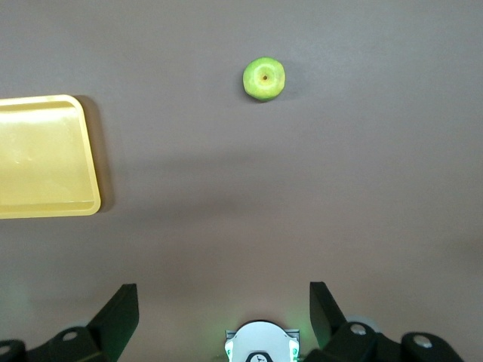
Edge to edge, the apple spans 75 millimetres.
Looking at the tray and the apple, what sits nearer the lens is the apple.
